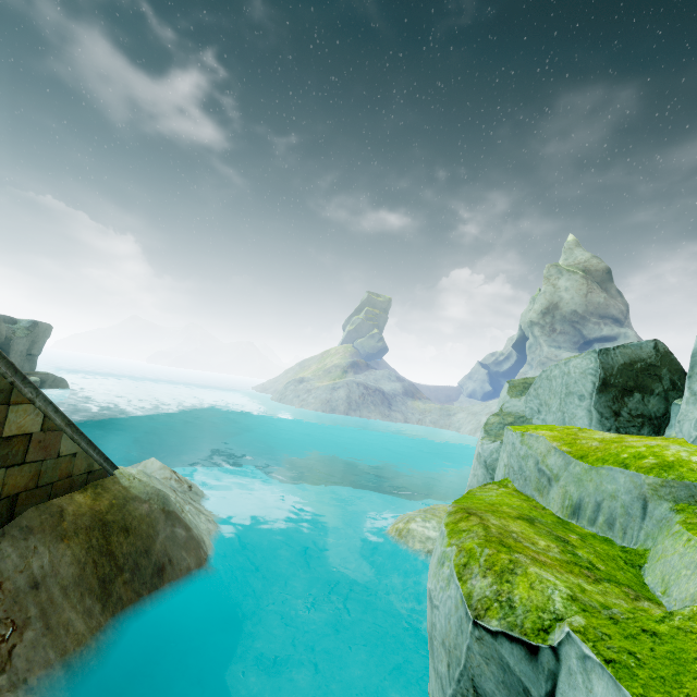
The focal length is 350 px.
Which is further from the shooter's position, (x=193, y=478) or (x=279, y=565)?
(x=193, y=478)

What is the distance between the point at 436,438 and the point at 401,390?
10961mm

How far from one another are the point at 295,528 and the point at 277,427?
30.9 metres

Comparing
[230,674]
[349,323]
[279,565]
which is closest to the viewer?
[230,674]

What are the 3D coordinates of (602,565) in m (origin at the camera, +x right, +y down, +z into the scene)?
(1.94, 1.65, 2.65)

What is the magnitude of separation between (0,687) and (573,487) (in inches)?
243

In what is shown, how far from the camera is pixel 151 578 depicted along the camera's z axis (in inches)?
209

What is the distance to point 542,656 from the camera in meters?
1.80

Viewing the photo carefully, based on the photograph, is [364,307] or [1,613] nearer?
[1,613]

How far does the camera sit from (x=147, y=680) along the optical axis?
4344 mm

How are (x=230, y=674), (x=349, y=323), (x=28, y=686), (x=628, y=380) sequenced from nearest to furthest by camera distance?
(x=28, y=686)
(x=230, y=674)
(x=628, y=380)
(x=349, y=323)

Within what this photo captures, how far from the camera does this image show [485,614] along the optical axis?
2.12 m

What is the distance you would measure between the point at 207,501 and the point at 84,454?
4572 mm

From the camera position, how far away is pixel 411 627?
623cm

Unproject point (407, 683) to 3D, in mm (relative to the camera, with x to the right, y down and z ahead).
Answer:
(856, 4827, 5023)

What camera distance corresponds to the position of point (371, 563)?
805 cm

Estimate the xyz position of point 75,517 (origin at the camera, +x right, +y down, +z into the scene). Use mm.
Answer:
(-3850, 2390, 4918)

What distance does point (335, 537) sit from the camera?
8.90 m

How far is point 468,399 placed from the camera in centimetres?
6875

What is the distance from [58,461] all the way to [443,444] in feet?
130

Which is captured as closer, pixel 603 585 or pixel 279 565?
pixel 603 585

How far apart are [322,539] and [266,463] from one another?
26.1 m

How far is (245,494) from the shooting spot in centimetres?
1104
